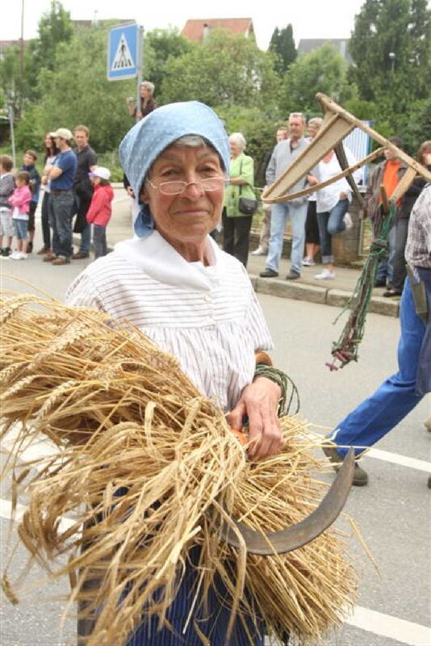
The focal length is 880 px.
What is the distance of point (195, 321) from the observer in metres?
2.01

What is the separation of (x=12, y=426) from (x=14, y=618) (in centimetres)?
174

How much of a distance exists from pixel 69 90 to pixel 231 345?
163ft

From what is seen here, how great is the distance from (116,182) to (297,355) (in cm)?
2741

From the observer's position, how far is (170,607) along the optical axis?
176 cm

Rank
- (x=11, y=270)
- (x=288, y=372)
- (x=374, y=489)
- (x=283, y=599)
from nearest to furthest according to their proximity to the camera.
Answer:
1. (x=283, y=599)
2. (x=374, y=489)
3. (x=288, y=372)
4. (x=11, y=270)

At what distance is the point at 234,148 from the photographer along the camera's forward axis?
10.2 m

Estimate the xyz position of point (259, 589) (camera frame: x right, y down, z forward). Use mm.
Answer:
(92, 559, 1844)

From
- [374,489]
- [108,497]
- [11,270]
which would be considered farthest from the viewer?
[11,270]

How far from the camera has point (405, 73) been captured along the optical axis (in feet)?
223

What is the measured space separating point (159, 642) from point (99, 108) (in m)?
48.0

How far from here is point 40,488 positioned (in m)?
1.62

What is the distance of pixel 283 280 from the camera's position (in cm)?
1022

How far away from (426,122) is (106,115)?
101 ft

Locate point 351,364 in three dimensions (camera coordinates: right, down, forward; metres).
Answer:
(1.10, 0.34, 7.11)

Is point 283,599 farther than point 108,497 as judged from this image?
Yes

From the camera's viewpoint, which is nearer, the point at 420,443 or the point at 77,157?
the point at 420,443

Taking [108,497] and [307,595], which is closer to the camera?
[108,497]

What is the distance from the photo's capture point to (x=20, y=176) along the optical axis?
41.1 ft

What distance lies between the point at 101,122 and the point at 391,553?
45.9 meters

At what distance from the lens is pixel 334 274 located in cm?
1080

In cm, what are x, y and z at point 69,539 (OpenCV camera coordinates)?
(-28, 41, 169)

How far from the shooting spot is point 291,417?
6.95 feet
